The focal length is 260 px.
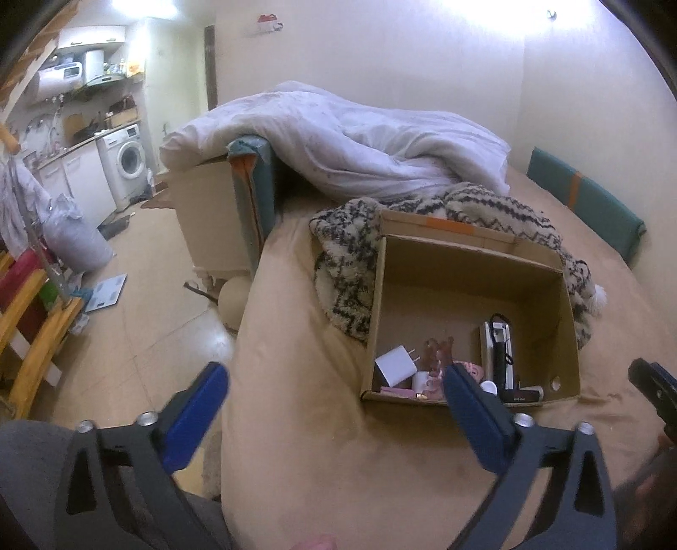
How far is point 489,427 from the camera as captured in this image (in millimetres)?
63

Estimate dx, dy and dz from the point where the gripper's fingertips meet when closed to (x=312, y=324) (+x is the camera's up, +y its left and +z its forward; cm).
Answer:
(-1.9, 3.4, 25.4)

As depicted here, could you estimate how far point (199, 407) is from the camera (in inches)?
2.97

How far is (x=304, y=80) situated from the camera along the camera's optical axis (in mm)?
1237

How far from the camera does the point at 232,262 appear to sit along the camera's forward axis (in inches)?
36.62

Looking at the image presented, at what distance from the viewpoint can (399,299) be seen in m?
0.377

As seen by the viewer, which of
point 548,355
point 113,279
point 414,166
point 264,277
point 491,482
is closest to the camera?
point 491,482

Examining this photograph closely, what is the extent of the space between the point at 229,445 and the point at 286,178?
62.7cm

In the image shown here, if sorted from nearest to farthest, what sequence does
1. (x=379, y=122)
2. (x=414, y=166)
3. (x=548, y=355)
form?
(x=548, y=355) → (x=414, y=166) → (x=379, y=122)

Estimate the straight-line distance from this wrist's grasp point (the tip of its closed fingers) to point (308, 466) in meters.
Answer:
0.195

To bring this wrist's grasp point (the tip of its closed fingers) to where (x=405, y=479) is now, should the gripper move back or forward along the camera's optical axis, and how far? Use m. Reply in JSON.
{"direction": "forward", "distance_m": 0.092}

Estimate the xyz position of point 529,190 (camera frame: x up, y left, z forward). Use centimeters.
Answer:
(51.0, -101.1, 101.2)

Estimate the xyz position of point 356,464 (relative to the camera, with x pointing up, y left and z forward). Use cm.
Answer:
(-19.4, -2.3, 23.9)

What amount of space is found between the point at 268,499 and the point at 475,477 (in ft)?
0.777

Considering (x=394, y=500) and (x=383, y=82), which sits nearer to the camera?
(x=394, y=500)

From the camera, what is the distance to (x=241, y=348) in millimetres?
362

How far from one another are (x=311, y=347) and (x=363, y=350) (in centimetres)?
7.3

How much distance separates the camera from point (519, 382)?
0.973ft

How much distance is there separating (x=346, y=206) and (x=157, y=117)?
3.115 m

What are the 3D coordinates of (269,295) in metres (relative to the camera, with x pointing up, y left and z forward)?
(-0.012, 0.114, 0.438)

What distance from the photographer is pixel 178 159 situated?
2.011ft

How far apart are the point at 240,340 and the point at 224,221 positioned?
55.9 centimetres

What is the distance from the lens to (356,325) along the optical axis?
14.34 inches

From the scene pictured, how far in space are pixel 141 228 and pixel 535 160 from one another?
2797mm

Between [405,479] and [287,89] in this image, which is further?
[287,89]

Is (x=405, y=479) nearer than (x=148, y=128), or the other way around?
(x=405, y=479)

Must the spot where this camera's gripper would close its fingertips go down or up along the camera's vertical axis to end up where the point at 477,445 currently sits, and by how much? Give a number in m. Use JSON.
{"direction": "down", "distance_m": 0.018}
